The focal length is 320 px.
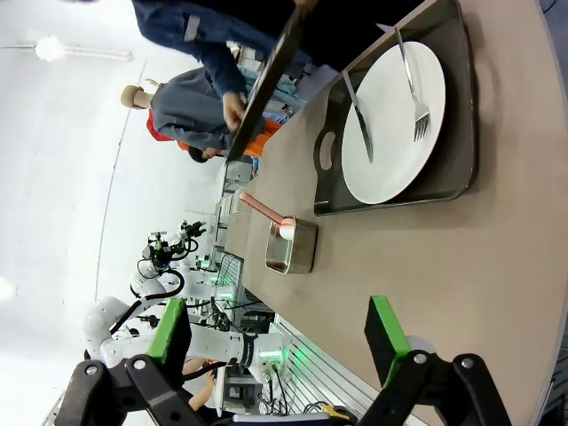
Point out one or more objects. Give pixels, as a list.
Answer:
- raised tray (266,89)
- pan (293,248)

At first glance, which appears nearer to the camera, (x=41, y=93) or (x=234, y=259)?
(x=234, y=259)

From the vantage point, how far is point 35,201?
361.5 centimetres

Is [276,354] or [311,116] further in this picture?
[276,354]

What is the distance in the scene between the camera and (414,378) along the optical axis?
9.2 cm

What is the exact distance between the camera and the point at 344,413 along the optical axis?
0.654 meters

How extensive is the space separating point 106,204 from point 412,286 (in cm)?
463.7

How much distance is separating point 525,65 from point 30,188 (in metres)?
5.135

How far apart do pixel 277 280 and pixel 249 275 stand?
12.75 inches

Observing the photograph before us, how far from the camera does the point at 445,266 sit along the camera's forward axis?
1.094 feet

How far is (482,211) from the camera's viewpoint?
295 mm

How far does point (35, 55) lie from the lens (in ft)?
11.251

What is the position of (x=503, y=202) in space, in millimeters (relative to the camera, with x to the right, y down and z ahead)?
(217, -15, 269)

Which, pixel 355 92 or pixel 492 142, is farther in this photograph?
pixel 355 92

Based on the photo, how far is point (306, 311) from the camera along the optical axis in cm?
64.9

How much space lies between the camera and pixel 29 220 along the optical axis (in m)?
3.584

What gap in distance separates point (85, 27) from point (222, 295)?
423.7 cm

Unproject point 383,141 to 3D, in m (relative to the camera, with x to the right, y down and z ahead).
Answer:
(0.152, -0.118, 0.471)
